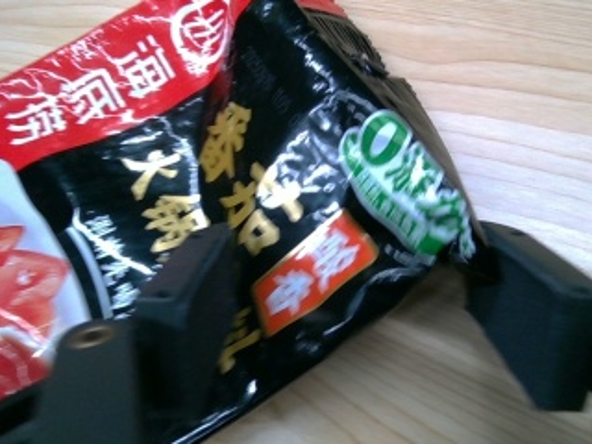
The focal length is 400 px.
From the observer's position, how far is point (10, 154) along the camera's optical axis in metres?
0.117

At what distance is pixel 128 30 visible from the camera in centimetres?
11.9

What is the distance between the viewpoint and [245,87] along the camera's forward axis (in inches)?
3.85

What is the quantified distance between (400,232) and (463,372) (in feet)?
0.172

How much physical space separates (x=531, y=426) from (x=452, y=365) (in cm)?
2.3

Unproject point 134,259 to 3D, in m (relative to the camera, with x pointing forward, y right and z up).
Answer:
(0.096, -0.037, -0.009)

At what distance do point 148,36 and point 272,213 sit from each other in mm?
72

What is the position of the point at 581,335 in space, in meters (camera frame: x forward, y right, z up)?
(0.062, 0.046, -0.018)

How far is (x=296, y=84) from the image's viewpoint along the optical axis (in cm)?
8.9

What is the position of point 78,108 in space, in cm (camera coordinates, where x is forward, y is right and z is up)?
(11.8, -6.2, 3.2)

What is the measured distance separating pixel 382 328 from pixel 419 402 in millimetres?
21

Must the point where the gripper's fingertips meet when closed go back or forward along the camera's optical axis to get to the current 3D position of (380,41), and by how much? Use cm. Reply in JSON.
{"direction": "forward", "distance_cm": 3.2}

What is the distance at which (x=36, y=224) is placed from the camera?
11.2 centimetres

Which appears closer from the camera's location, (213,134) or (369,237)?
(369,237)

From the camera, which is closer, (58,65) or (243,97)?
(243,97)

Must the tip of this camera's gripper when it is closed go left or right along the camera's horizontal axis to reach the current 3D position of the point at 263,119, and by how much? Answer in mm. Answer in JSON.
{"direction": "left", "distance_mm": 23}

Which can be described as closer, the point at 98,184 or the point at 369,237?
the point at 369,237

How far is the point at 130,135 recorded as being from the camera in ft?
0.381

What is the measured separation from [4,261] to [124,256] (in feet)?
0.130

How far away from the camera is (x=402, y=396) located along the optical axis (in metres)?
0.106

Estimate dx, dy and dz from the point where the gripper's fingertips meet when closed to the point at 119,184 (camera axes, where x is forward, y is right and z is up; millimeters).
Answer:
(2, -64, 17)

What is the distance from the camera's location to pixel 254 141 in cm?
9.3

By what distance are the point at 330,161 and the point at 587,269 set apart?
73 mm

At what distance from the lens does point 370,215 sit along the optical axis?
79 millimetres

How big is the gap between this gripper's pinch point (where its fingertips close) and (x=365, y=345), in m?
0.029
